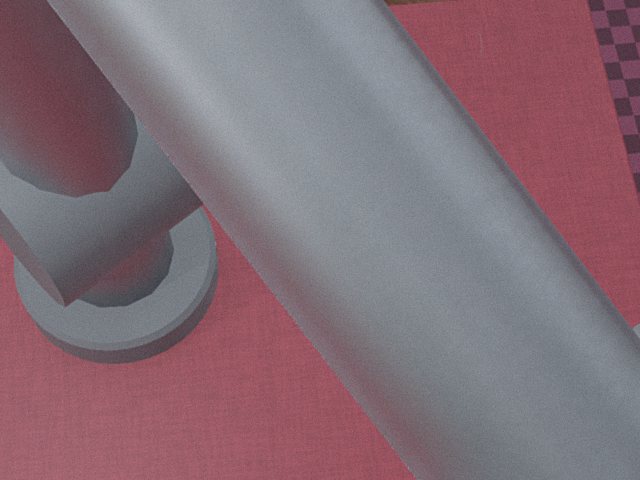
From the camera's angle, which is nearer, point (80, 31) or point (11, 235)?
point (80, 31)

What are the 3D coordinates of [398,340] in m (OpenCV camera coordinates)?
(0.023, 0.029, 0.331)

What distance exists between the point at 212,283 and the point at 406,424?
48.7 centimetres

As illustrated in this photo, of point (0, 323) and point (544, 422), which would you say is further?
point (0, 323)

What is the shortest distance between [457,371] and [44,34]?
0.322 metres

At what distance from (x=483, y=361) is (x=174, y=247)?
51.4 cm

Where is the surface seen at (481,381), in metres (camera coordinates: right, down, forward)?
(0.046, 0.040, 0.328)

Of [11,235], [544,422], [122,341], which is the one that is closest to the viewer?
[544,422]

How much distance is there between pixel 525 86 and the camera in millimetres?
922

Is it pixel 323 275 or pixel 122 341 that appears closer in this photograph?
pixel 323 275

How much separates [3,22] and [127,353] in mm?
309

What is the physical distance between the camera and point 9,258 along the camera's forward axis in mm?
852

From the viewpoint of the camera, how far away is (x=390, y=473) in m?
0.782

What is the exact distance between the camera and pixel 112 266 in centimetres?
70.6

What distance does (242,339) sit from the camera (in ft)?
2.706

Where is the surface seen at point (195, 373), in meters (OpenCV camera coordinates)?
(-0.088, 0.094, 0.813)

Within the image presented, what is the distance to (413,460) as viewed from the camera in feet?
1.154

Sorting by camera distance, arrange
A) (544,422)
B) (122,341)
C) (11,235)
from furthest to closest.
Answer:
1. (122,341)
2. (11,235)
3. (544,422)

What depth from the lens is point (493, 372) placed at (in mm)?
327

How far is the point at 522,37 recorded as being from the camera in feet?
3.094

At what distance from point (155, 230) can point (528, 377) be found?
1.363 ft

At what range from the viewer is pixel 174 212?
708 millimetres

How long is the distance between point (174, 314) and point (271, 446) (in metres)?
0.113
